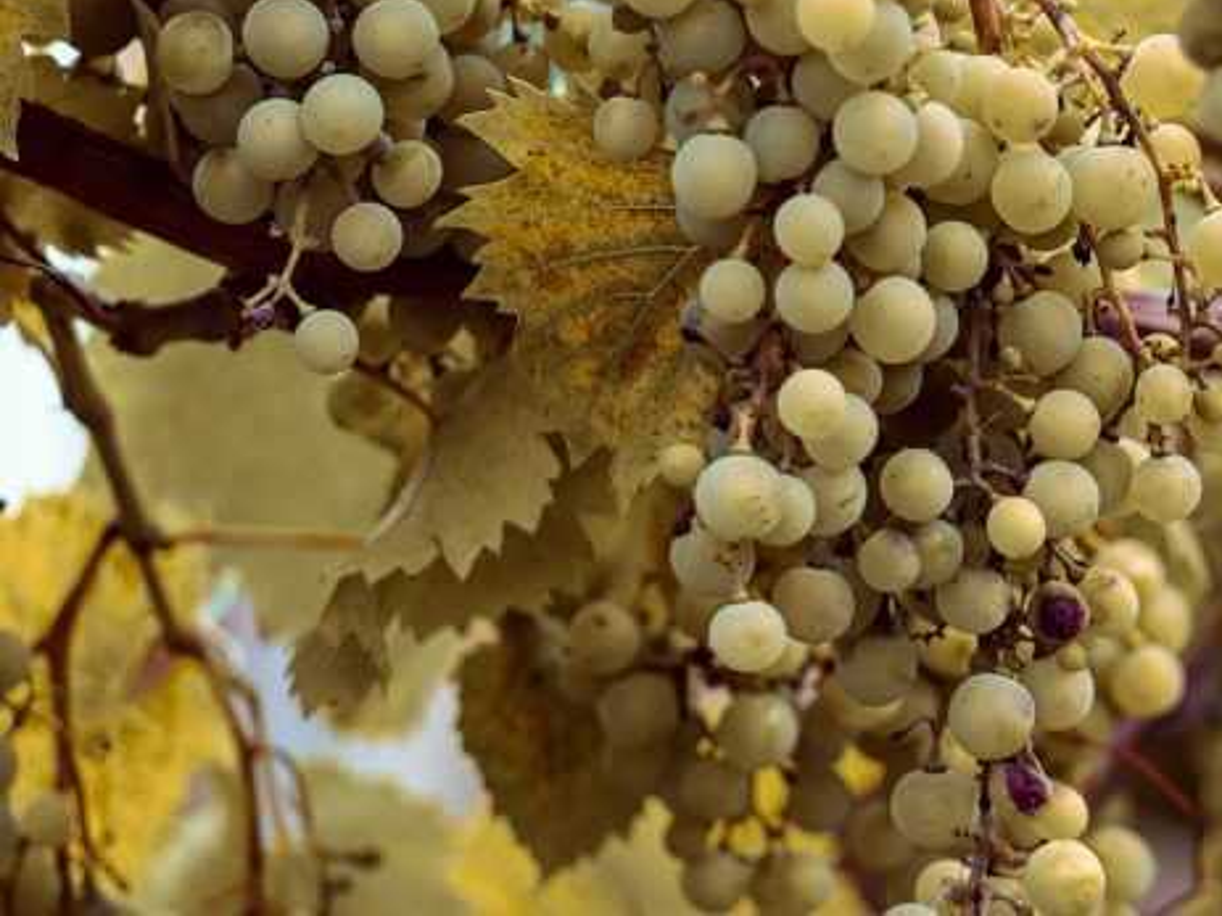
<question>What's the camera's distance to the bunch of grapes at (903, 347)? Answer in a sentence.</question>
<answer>The bunch of grapes at (903, 347) sits 654 mm from the camera.</answer>
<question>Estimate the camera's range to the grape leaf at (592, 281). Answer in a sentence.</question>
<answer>The grape leaf at (592, 281) is at a depth of 702 mm.</answer>
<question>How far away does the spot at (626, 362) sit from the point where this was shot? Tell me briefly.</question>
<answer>The depth of the spot at (626, 362) is 706 mm.</answer>
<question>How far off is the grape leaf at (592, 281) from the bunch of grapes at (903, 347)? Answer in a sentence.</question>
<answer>Taking depth into account, the bunch of grapes at (903, 347) and the grape leaf at (592, 281) are 72 mm apart.</answer>
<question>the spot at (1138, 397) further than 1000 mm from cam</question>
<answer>No</answer>
